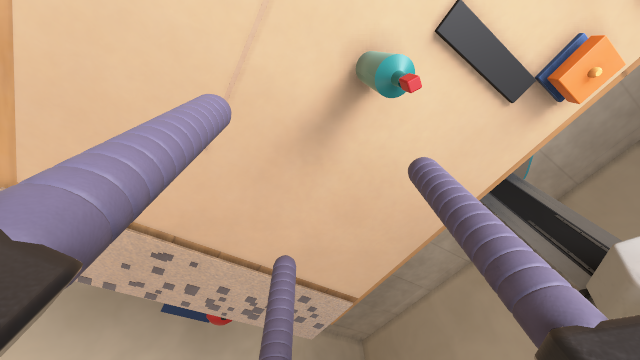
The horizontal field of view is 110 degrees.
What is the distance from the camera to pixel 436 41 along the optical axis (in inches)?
15.15

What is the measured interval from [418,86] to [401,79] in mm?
22

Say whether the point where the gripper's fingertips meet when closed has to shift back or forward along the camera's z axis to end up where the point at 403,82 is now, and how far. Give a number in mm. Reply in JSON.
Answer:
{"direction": "forward", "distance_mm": 103}

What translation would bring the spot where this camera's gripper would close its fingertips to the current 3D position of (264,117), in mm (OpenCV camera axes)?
(-101, -125, 295)

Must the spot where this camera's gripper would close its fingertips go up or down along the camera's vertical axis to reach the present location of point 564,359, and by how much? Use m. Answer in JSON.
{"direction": "down", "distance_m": 0.035}

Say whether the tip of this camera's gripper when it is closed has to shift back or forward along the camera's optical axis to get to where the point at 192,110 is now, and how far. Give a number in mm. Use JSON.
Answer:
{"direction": "back", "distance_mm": 61}

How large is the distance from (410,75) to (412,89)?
1.8 cm

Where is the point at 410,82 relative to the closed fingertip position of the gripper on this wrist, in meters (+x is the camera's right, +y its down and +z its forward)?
(0.100, -0.106, 0.094)

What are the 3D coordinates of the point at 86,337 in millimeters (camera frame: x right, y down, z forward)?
(-1478, 997, 1428)

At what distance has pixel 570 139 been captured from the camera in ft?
4.419

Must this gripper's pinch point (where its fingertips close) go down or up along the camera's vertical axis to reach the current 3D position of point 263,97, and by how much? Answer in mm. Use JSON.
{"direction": "up", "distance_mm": 157}

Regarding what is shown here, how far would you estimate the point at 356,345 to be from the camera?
2.441m

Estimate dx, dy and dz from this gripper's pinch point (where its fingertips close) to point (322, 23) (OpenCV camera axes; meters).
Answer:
(0.010, -0.257, 0.222)

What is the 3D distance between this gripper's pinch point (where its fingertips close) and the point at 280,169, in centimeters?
36.5

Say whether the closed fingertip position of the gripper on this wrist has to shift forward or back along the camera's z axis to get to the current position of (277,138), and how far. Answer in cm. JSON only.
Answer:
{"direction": "forward", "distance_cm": 31.8}

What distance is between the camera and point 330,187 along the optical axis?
1.731 feet

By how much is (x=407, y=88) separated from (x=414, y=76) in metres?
0.013

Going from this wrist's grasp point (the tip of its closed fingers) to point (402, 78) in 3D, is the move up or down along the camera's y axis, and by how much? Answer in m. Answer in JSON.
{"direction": "up", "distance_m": 0.117}

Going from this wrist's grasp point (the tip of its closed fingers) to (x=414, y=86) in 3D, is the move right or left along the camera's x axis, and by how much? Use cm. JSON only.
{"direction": "right", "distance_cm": 10.5}

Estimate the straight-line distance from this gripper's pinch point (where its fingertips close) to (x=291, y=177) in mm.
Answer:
372
